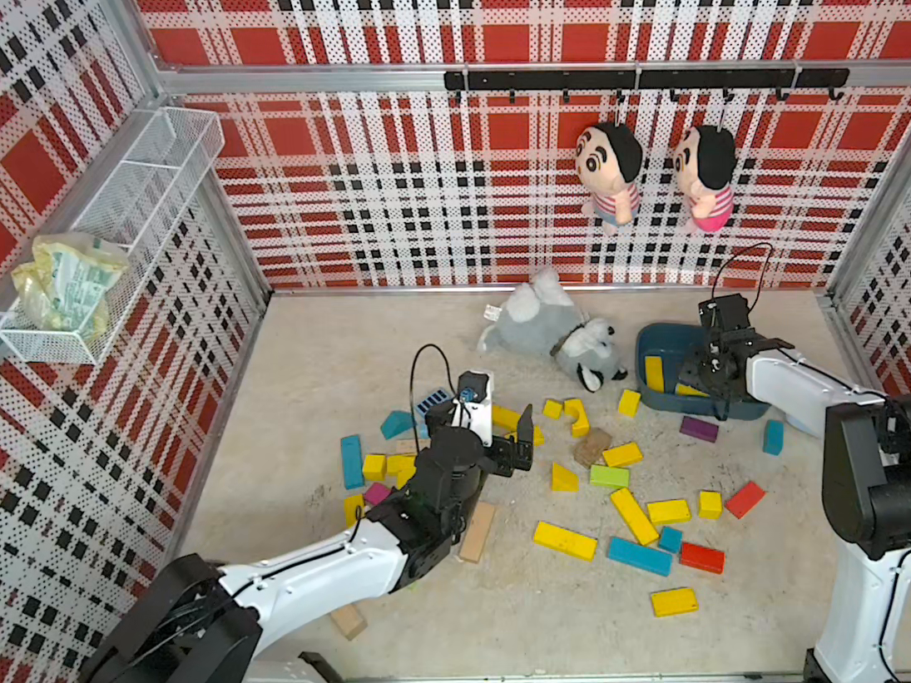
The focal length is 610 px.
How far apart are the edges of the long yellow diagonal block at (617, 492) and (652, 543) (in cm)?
9.1
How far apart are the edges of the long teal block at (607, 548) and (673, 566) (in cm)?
9.7
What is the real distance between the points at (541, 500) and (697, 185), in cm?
55.1
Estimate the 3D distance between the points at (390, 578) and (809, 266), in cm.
102.7
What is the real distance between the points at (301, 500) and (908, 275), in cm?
108.9
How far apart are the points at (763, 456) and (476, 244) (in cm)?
65.8
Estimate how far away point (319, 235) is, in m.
1.18
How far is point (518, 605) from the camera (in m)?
0.85
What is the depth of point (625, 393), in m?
1.05
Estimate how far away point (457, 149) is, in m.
1.04
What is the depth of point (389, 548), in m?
0.59
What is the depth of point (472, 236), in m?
1.20
